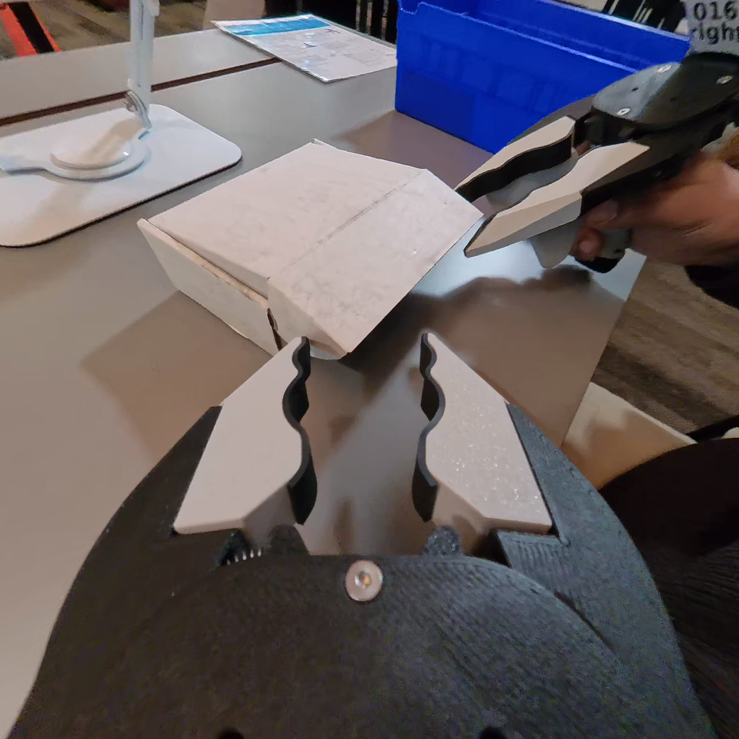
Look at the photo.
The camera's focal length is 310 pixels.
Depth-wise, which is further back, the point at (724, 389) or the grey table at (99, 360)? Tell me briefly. Looks like the point at (724, 389).
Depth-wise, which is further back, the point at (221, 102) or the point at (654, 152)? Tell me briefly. Looks like the point at (221, 102).
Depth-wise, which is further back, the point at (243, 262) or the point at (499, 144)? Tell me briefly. Looks like the point at (499, 144).
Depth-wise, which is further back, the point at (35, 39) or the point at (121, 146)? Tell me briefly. Looks like the point at (35, 39).
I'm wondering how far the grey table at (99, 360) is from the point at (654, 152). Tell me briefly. 13.2 inches or so.
